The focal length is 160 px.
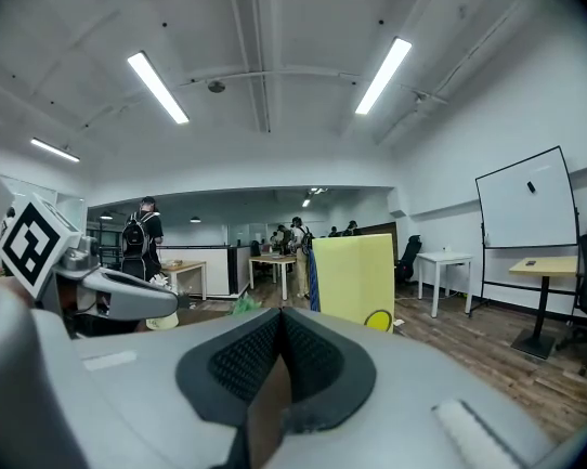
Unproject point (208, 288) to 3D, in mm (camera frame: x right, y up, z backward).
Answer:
(-1595, -1043, -2787)

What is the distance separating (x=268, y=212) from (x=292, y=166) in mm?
2387

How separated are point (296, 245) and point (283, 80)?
2724 millimetres

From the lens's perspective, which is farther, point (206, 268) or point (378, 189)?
point (378, 189)

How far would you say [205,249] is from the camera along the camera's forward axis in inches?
110.57

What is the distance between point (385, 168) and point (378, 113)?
113.4 cm

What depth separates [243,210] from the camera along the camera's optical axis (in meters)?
5.084

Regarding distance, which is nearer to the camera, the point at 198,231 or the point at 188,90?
the point at 188,90

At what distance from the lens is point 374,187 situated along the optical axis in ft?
10.569

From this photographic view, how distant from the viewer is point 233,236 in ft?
16.408

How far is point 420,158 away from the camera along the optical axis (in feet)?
7.873

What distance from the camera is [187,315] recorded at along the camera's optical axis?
1.994 ft

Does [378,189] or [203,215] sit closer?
[378,189]

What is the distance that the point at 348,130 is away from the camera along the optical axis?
277.9 cm

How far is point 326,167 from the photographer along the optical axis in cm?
302.4

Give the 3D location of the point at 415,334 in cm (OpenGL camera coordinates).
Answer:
(131.7, -107.5, -139.4)

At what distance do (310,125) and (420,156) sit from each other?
2.217 metres

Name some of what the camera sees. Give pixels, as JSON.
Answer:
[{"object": "folder", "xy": [355, 276]}]
